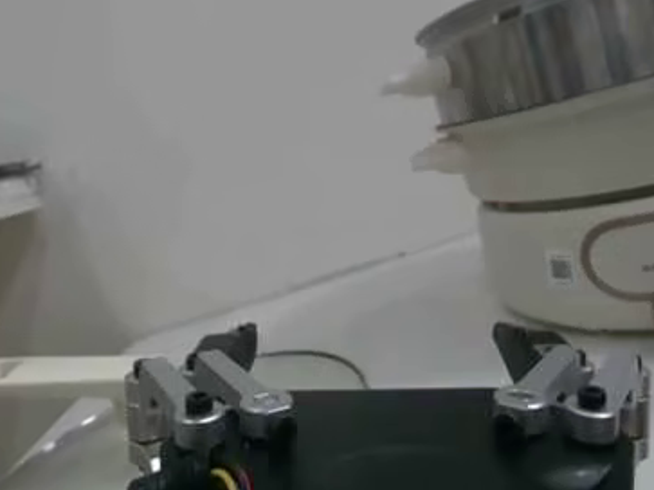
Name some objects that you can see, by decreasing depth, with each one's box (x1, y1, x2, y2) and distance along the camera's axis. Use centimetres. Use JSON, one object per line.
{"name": "white plastic handle", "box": [411, 139, 468, 175], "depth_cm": 43.1}
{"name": "white plastic handle", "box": [382, 56, 450, 97], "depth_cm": 41.9}

